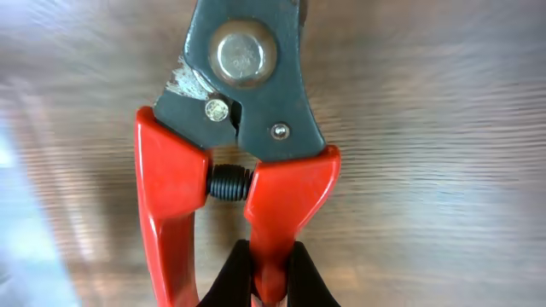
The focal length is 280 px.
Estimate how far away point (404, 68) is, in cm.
9.1
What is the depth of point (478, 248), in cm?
12.1
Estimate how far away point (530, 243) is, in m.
0.118
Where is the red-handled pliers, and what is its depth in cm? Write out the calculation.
Position in the image: (247, 178)
Edge pixels: (136, 153), (339, 153)
Apparent size = 339 − 136 = 203 px
Actual size ≈ 5.3 cm
Depth = focal length × actual size / apparent size = 280 × 5.3 / 203 = 7.3 cm
